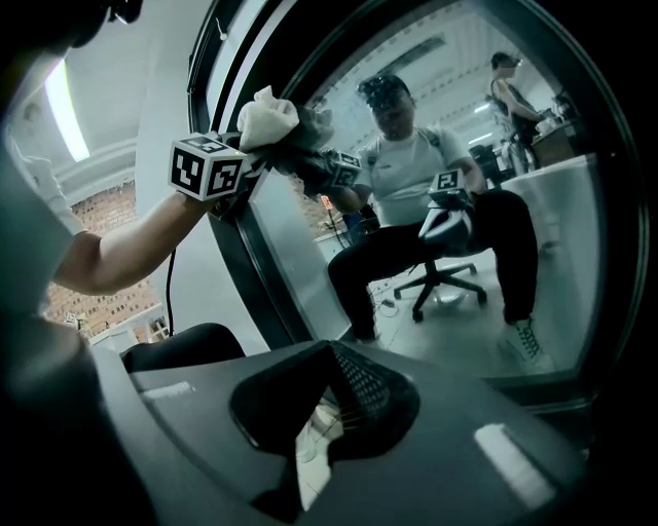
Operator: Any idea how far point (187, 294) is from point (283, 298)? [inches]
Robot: about 14.6 inches
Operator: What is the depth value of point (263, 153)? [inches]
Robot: about 9.4 inches
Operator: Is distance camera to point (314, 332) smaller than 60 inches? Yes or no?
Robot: yes
